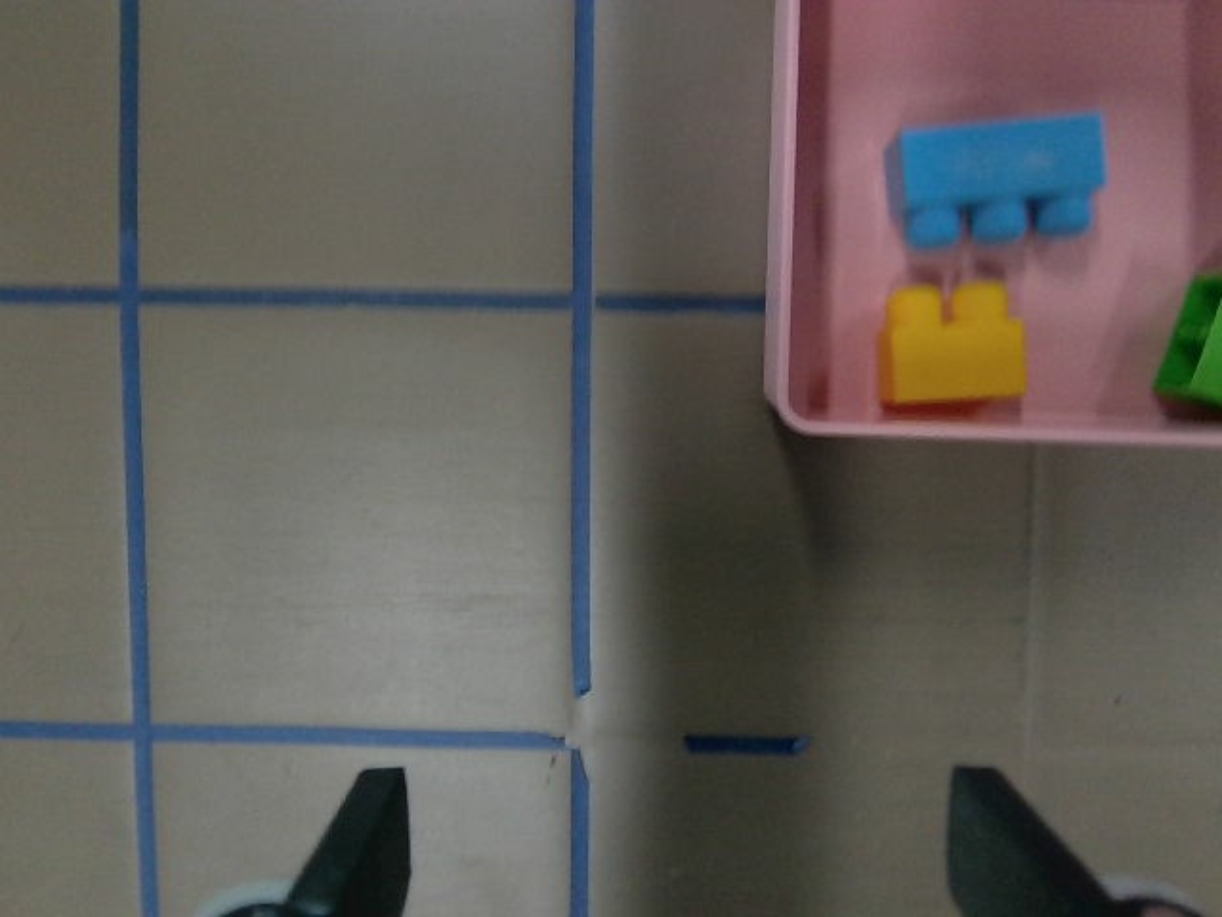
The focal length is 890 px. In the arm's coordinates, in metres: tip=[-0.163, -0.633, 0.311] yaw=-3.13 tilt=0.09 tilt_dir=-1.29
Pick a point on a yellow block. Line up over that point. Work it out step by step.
Yellow block: pixel (969, 358)
Spot straight below the gripper: (659, 555)
Offset right in the image ≈ 0.153 m
Offset up in the image ≈ 0.099 m
Image right, in the arm's axes = (cos(yaw), sin(yaw)) = (cos(-3.13), sin(-3.13)) = (-1.000, -0.012)
Image up, in the arm's axes = (-sin(yaw), cos(yaw)) = (0.012, -1.000)
Move = offset right · image right + offset up · image up = 0.153 · (-1.000, -0.012) + 0.099 · (0.012, -1.000) = (-0.152, -0.101) m
New position = tip + move = (-0.163, -0.633) + (-0.152, -0.101) = (-0.315, -0.734) m
Length of the move = √((-0.152)² + (-0.101)²) = 0.182 m
Lined up already (within 0.02 m)? 0.182 ≥ 0.02, so no
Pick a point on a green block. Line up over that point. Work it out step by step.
Green block: pixel (1190, 373)
Spot straight below the gripper: (659, 555)
Offset right in the image ≈ 0.271 m
Offset up in the image ≈ 0.090 m
Image right, in the arm's axes = (cos(yaw), sin(yaw)) = (cos(-3.13), sin(-3.13)) = (-1.000, -0.012)
Image up, in the arm's axes = (-sin(yaw), cos(yaw)) = (0.012, -1.000)
Move = offset right · image right + offset up · image up = 0.271 · (-1.000, -0.012) + 0.090 · (0.012, -1.000) = (-0.270, -0.093) m
New position = tip + move = (-0.163, -0.633) + (-0.270, -0.093) = (-0.433, -0.726) m
Length of the move = √((-0.270)² + (-0.093)²) = 0.286 m
Lined up already (within 0.02 m)? 0.286 ≥ 0.02, so no
